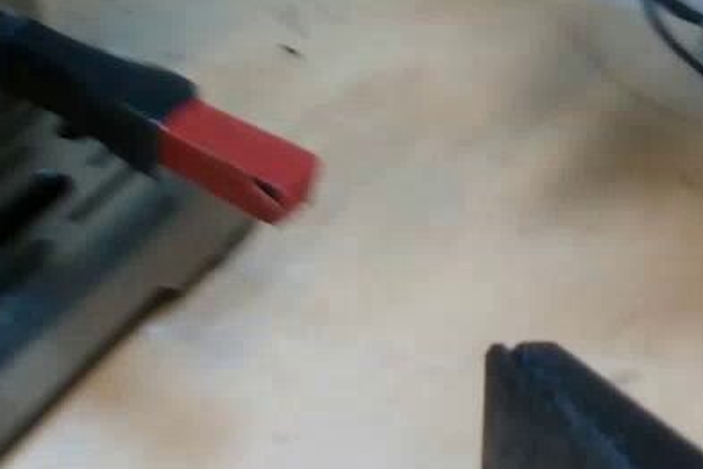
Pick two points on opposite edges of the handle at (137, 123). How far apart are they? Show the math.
Real size ≈ 3.1 cm
Opposite edges: (122, 155), (165, 69)
Apparent size = √((165 − 122)² + (155 − 69)²) = 96 px
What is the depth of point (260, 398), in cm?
43.6
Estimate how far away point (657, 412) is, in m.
0.428
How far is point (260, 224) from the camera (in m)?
0.517
